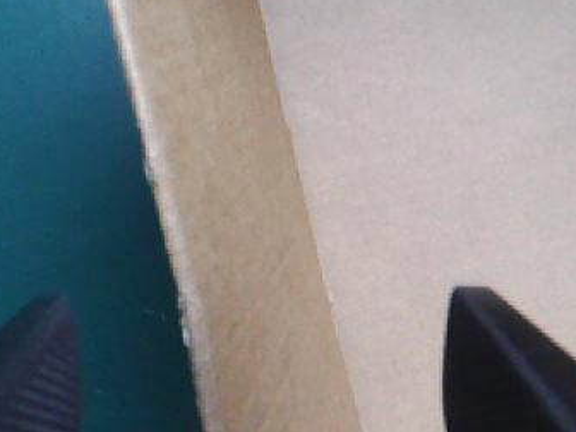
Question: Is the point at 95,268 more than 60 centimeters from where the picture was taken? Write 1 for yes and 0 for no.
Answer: 0

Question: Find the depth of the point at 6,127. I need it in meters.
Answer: About 0.246 meters.

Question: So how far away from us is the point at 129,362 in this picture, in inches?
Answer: About 10.3 inches.

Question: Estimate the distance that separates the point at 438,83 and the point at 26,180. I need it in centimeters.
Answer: About 12.4 centimeters.

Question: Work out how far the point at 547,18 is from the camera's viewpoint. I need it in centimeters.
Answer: About 24.3 centimeters.

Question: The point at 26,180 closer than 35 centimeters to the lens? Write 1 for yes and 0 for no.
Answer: 1

